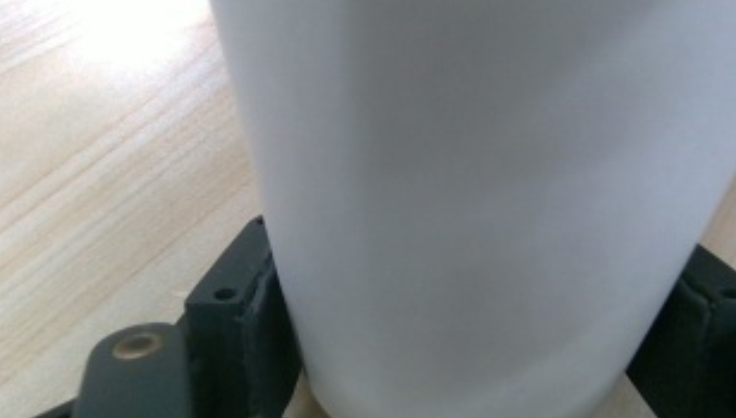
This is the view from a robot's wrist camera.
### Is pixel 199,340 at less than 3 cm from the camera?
no

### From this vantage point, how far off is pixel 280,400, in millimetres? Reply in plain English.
The range from the camera to pixel 280,400 is 79 mm.

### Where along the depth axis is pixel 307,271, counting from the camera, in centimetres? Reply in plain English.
Pixel 307,271 sits 6.5 cm from the camera.

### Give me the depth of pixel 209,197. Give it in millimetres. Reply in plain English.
Pixel 209,197 has a depth from the camera of 131 mm.

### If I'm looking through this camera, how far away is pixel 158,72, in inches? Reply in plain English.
The camera is separated from pixel 158,72 by 6.1 in.

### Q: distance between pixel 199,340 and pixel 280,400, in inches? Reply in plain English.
The real-world distance between pixel 199,340 and pixel 280,400 is approximately 0.7 in.

